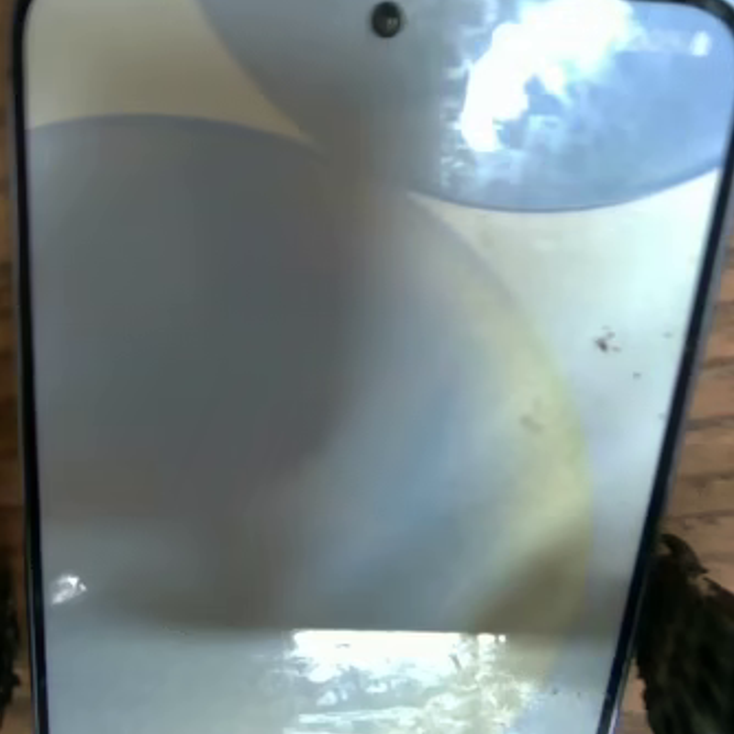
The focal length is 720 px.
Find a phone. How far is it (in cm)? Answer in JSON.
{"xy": [379, 165], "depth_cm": 7.8}
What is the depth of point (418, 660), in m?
0.096
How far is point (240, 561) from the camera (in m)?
0.092
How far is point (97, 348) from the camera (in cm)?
8.4
